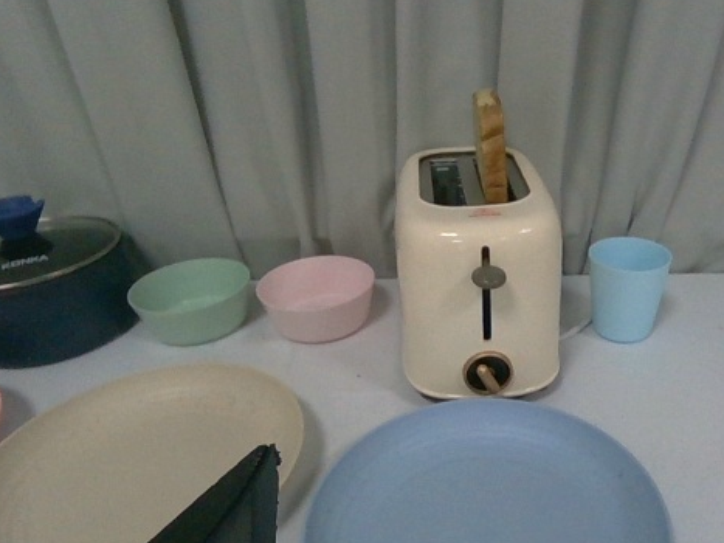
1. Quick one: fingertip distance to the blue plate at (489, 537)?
~12.7 inches
